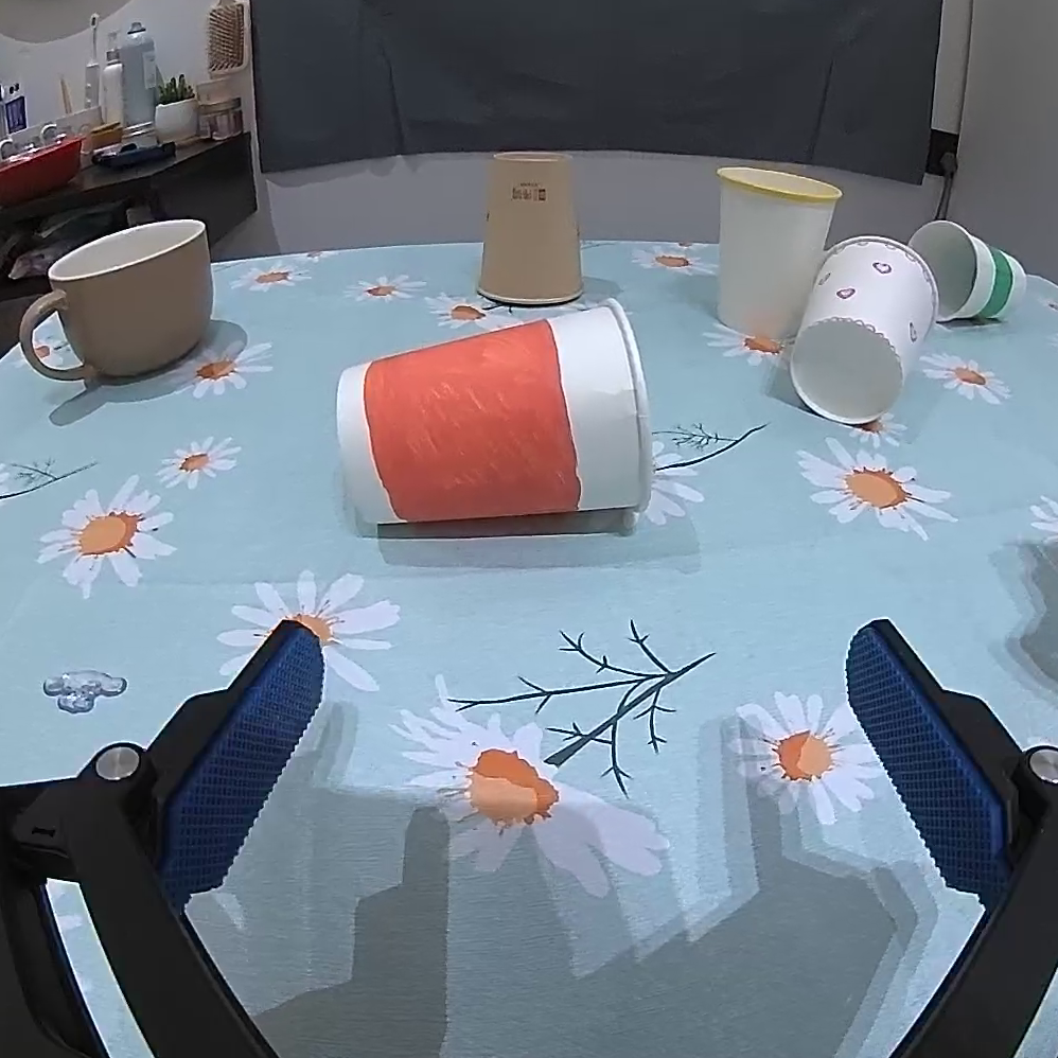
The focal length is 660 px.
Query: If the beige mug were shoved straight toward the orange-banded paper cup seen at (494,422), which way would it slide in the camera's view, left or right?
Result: right
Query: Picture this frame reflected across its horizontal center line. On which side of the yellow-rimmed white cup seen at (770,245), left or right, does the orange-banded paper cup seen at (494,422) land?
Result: left
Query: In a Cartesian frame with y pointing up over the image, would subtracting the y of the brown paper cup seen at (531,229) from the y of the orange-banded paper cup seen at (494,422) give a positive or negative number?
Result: negative
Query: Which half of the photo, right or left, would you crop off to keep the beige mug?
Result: right
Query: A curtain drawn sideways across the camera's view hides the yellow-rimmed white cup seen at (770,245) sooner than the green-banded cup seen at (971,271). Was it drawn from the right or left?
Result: left
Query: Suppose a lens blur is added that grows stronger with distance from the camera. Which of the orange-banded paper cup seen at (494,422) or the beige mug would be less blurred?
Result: the orange-banded paper cup
